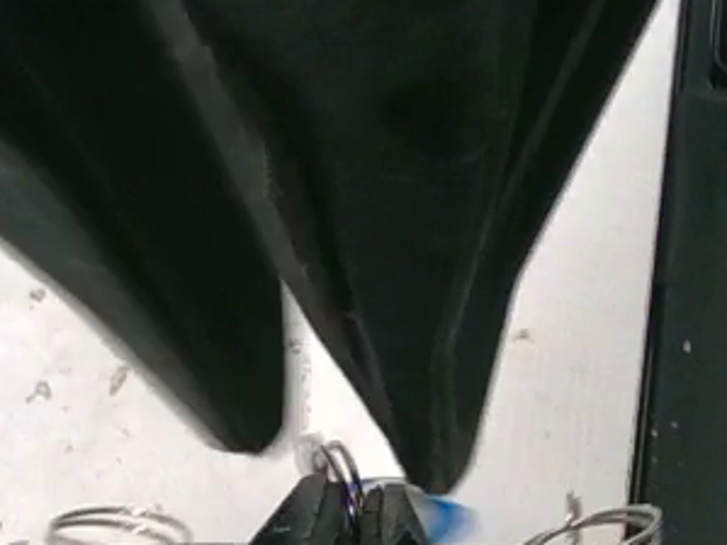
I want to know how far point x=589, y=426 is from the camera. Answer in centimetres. 30.9cm
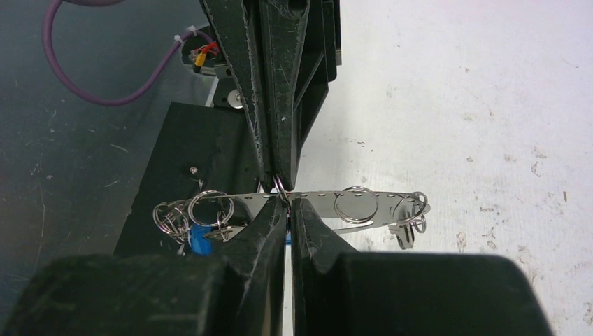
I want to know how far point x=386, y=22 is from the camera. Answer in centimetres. 44.9cm
